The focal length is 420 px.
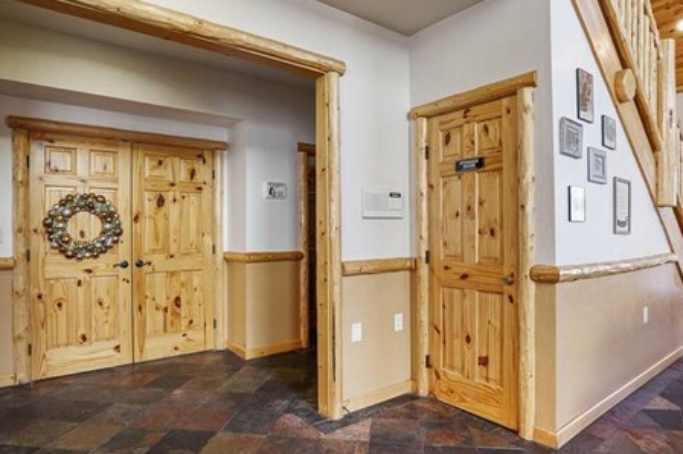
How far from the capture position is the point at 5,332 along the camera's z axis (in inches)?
133

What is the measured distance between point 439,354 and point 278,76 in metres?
2.94

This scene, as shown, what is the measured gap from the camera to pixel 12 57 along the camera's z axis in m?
3.09

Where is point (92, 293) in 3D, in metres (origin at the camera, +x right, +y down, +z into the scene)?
(-2.21, 0.59, 3.77)

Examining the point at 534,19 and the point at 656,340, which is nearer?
the point at 534,19

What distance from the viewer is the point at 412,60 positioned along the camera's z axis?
3.14 m

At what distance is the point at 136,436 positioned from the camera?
249 centimetres

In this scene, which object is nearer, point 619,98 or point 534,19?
point 534,19

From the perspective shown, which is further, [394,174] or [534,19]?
[394,174]

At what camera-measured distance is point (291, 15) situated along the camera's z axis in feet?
8.48

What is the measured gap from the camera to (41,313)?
355 cm

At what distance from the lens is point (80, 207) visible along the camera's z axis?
372 centimetres

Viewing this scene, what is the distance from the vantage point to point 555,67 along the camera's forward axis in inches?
91.6

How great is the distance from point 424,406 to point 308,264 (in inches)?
79.8

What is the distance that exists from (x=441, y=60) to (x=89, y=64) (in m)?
2.72

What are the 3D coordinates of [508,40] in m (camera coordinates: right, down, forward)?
(1.01, -1.13, 2.52)

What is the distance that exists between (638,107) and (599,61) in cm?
72

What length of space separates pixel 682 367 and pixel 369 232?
3017 mm

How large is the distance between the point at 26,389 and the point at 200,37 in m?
3.02

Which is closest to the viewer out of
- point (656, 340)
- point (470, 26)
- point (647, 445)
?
point (647, 445)

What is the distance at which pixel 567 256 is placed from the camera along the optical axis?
7.76 ft

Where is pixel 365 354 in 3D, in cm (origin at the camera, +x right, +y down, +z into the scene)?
(17, 88, 286)

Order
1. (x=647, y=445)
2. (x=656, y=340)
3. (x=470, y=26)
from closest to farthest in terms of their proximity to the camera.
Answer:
(x=647, y=445) → (x=470, y=26) → (x=656, y=340)
